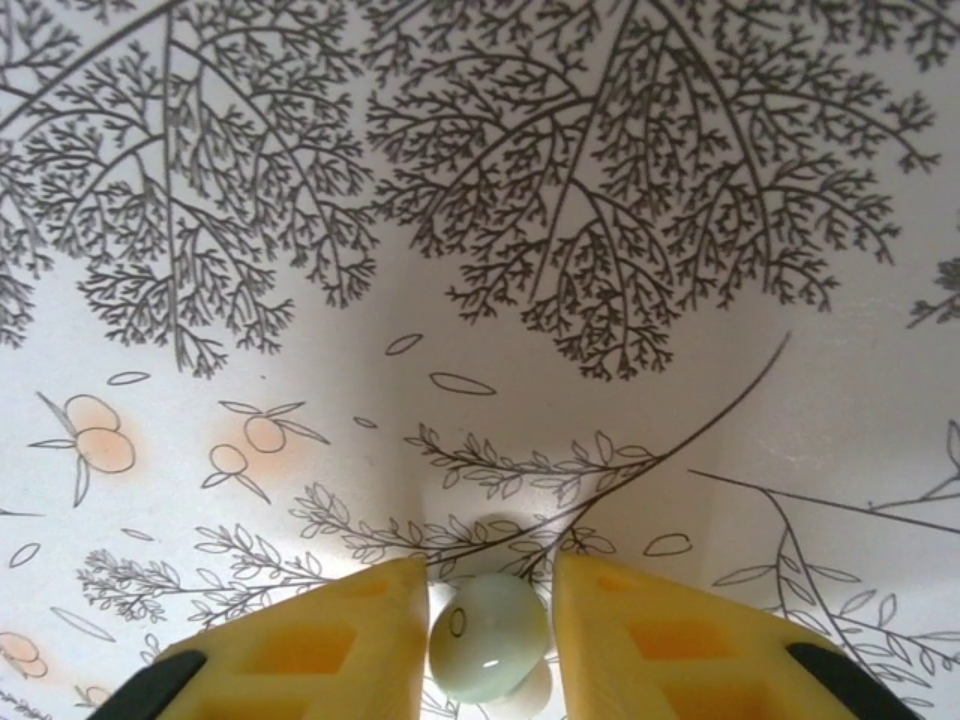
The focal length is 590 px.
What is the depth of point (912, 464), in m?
0.075
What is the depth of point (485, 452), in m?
0.085
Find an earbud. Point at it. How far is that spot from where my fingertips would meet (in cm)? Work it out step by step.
Where the fingertips would meet: at (491, 582), depth ≈ 9.3 cm
Earbud: at (488, 636), depth ≈ 8.2 cm
Forward = object depth - fingertip depth = 8.2 - 9.3 = -1.1 cm
Right of the fingertips ≈ -0.1 cm
Down from the fingertips ≈ 0.4 cm
Distance = √(forward² + right² + down²) = √((-1.1)² + (-0.1)² + 0.4²) = 1.2 cm
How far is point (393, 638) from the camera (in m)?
0.066
